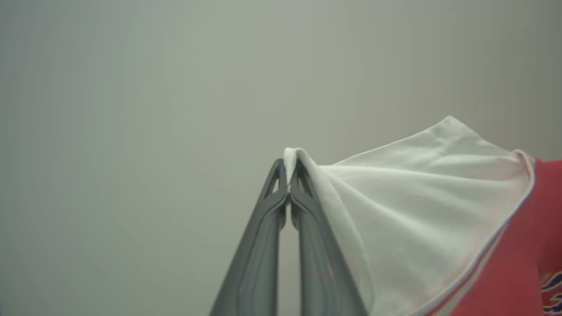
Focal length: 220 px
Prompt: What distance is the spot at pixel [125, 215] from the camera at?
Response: 344 millimetres, roughly.

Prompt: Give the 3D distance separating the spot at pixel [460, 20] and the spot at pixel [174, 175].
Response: Roughly 587 millimetres.

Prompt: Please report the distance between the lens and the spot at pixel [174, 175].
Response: Maybe 345 millimetres.

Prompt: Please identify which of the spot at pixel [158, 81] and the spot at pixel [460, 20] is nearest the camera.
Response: The spot at pixel [158, 81] is nearer the lens.

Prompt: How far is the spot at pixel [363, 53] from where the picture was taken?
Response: Roughly 372 millimetres.

